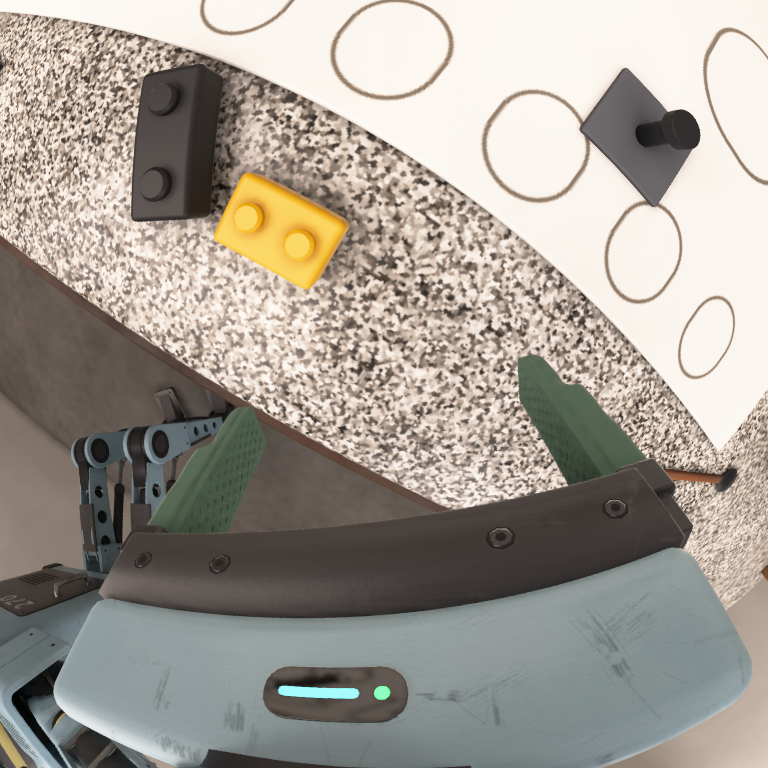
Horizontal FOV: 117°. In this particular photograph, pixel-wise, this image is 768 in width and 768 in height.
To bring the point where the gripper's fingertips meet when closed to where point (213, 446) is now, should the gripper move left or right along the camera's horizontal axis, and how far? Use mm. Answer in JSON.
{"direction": "left", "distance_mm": 62}

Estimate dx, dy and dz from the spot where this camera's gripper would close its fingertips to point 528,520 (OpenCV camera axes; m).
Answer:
(0.024, 0.015, -0.096)

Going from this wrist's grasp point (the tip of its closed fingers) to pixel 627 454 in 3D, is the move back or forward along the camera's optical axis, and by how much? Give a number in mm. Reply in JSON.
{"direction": "back", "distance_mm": 73}

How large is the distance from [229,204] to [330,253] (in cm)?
8.7

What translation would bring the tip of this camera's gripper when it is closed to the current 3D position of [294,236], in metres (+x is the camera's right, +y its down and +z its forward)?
(-0.063, -0.111, 0.093)

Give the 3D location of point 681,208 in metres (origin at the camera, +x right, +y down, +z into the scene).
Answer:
(0.280, -0.165, 0.250)

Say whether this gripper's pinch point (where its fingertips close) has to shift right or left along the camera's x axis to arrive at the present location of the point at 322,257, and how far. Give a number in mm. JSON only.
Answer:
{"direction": "left", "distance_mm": 45}

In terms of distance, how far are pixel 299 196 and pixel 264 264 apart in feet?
0.19

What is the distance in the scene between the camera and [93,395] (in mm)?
1215

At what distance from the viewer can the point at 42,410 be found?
1261mm

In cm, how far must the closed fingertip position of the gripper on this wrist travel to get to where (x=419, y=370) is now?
19.4

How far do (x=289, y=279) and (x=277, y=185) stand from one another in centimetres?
7.2

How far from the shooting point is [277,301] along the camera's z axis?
1.034 ft

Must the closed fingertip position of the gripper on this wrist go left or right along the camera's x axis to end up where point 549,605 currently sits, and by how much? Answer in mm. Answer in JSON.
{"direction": "right", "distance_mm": 22}

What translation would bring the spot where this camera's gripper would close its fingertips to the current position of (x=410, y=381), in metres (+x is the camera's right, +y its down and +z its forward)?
(0.024, -0.010, 0.195)

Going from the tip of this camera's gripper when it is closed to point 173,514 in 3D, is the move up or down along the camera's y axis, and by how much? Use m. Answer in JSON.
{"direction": "down", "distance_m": 0.030}

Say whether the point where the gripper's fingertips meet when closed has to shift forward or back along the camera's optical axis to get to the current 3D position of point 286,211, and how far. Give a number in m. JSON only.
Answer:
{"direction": "forward", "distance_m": 0.093}

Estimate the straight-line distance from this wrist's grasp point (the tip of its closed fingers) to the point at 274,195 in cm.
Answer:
18.5

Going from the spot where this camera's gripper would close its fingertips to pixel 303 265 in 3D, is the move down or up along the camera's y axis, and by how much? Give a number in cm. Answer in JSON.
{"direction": "up", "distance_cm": 9.5}

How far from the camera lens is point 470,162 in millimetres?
251
